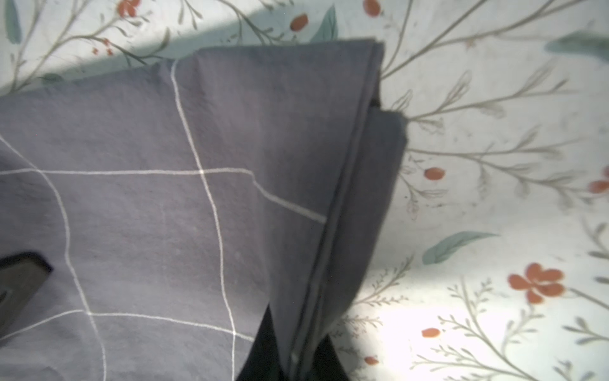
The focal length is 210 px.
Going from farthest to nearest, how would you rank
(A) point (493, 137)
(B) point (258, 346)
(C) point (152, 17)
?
(C) point (152, 17), (A) point (493, 137), (B) point (258, 346)

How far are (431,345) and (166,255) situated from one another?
14.2 cm

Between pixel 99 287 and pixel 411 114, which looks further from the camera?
pixel 99 287

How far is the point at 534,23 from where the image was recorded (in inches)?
3.08

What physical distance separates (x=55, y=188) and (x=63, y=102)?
0.043 m

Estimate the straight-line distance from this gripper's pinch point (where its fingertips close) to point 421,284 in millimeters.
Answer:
62

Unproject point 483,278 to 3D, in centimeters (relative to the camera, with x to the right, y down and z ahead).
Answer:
(8.6, 3.9, 9.9)

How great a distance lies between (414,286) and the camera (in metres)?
0.107

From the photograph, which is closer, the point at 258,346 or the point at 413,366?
the point at 258,346

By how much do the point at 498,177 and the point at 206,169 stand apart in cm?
12.6

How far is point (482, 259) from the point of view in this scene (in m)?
0.097

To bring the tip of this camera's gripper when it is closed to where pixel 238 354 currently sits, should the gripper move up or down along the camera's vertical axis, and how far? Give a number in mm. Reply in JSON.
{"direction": "down", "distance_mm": 39}

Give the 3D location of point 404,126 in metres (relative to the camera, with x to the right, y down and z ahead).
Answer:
(0.046, -0.025, 0.093)

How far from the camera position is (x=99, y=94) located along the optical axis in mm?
111

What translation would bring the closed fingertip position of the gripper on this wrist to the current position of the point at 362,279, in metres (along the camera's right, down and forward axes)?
(0.032, -0.007, 0.014)

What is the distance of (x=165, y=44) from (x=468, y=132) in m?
0.149

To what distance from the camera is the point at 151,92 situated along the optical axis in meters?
0.104

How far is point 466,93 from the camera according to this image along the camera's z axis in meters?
0.087

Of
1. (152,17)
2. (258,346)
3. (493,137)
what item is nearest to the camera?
(258,346)

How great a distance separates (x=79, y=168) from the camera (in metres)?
0.109

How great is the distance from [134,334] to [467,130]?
0.196m

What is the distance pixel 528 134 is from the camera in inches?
3.34

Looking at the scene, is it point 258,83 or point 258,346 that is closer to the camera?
point 258,346

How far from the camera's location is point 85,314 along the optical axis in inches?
5.05

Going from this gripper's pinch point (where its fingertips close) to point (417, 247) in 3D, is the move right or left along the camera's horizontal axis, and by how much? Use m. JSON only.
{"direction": "right", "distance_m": 0.057}

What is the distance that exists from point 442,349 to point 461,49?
0.132m

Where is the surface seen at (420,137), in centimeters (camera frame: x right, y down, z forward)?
(5.4, -2.1, 9.3)
